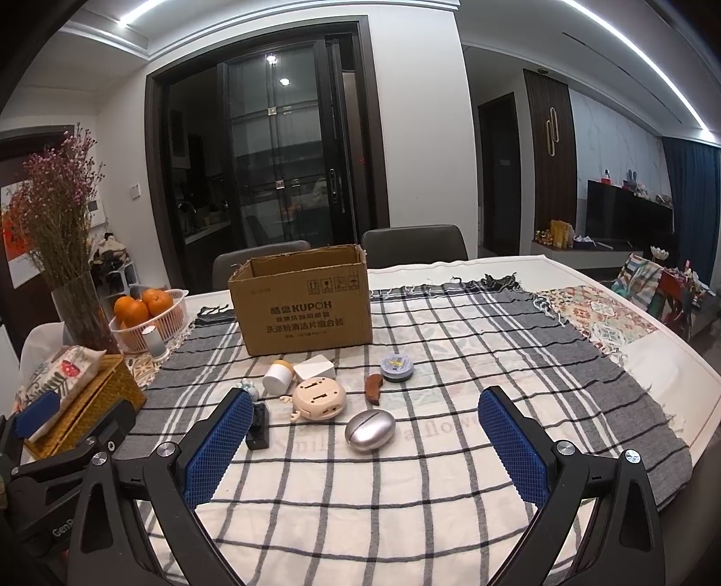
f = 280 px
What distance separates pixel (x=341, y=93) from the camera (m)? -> The distance from the camera to pixel (x=341, y=93) is 1.34 m.
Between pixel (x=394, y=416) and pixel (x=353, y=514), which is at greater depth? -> Of pixel (x=394, y=416) and pixel (x=353, y=514), the one sitting further away is pixel (x=394, y=416).
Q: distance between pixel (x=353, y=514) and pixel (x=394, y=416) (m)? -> As the crow flies, pixel (x=353, y=514) to pixel (x=394, y=416) is 0.14 m.
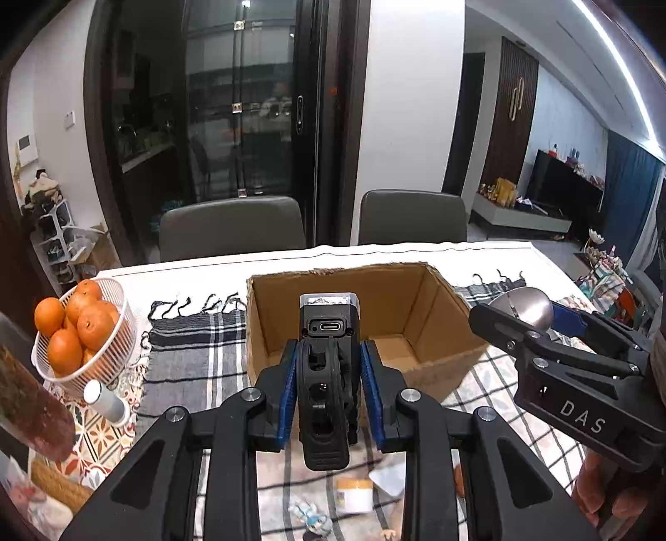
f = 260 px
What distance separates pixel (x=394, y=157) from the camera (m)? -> The distance from the camera to pixel (x=394, y=157) is 1.29 m.
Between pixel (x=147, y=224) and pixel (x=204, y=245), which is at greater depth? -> Of pixel (x=147, y=224) and pixel (x=204, y=245), the one sitting further away is pixel (x=147, y=224).
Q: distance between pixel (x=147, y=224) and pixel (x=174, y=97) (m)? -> As the crow flies, pixel (x=147, y=224) to pixel (x=174, y=97) is 1.01 m.
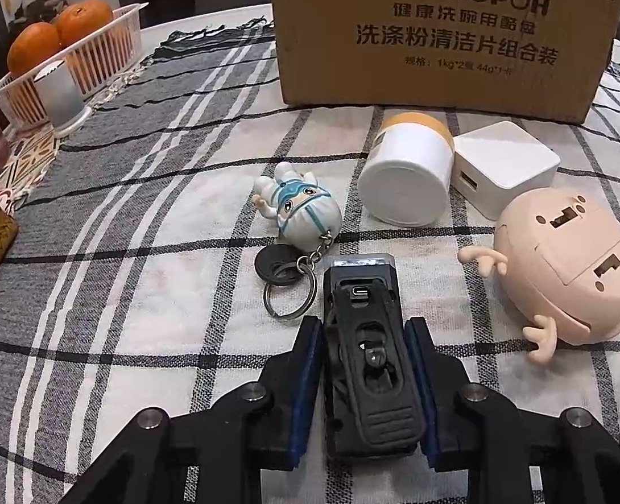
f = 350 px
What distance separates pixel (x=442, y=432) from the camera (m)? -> The distance from the camera to pixel (x=442, y=432) is 0.06 m.
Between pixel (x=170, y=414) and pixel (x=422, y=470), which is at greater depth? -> Of pixel (x=170, y=414) and pixel (x=422, y=470), the one sitting further away is pixel (x=170, y=414).
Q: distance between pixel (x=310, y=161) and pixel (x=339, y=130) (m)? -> As the crow flies, pixel (x=310, y=161) to pixel (x=339, y=130) is 0.03 m.
